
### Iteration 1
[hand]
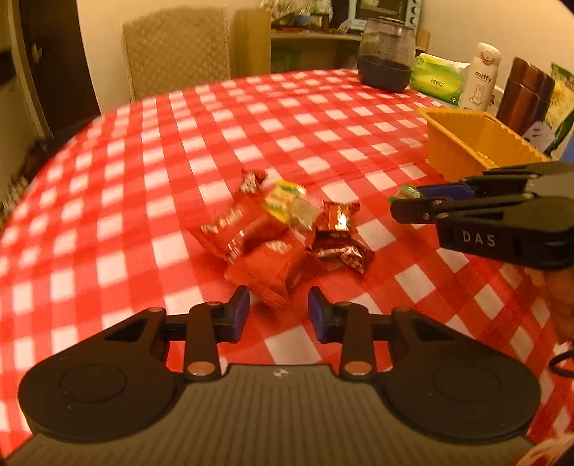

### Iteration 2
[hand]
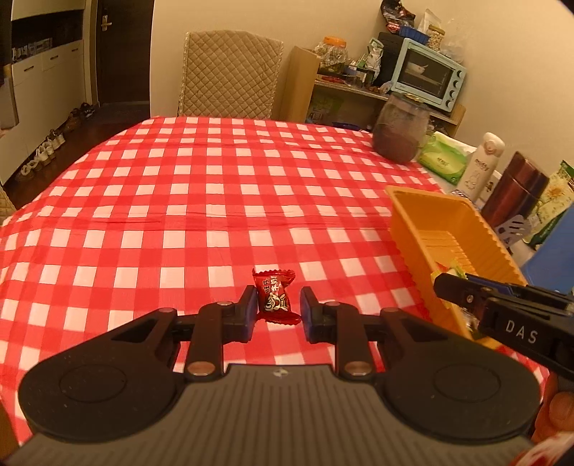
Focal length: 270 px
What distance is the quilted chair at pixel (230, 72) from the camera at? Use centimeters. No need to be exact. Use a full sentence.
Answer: The range from the camera to the quilted chair at pixel (230, 72) is 101 cm.
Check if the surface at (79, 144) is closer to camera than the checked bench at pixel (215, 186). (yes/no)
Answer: No.
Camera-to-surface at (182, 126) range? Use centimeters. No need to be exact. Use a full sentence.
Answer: The z-distance from the camera to the surface at (182, 126) is 55 cm.
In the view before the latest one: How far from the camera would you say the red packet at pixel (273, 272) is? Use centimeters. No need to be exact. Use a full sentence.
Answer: The red packet at pixel (273, 272) is at a depth of 16 cm.
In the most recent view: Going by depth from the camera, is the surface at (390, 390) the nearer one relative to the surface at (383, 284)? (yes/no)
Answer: Yes.
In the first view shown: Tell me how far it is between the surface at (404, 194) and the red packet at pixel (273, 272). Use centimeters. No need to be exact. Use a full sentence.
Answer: The vector from the surface at (404, 194) to the red packet at pixel (273, 272) has a length of 12 cm.
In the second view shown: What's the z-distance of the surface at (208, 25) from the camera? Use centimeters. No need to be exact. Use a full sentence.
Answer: The surface at (208, 25) is at a depth of 100 cm.
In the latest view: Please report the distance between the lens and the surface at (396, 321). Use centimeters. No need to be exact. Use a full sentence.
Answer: The estimated depth of the surface at (396, 321) from the camera is 8 cm.
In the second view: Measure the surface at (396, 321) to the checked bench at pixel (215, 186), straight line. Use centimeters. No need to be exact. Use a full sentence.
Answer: The estimated distance from the checked bench at pixel (215, 186) to the surface at (396, 321) is 36 cm.
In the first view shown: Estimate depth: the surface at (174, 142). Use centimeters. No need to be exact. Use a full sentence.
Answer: The range from the camera to the surface at (174, 142) is 32 cm.
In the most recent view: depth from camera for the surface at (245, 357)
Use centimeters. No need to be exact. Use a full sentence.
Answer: Along the camera's viewing axis, the surface at (245, 357) is 23 cm out.
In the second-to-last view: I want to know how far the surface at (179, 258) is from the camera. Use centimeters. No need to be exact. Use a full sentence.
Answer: The picture puts the surface at (179, 258) at a depth of 20 cm.
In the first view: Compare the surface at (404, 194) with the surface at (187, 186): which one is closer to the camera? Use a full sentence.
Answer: From the camera's viewpoint, the closer of the surface at (404, 194) and the surface at (187, 186) is the surface at (404, 194).
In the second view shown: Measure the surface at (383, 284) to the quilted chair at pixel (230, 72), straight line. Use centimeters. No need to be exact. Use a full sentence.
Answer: As the crow flies, the surface at (383, 284) to the quilted chair at pixel (230, 72) is 107 cm.
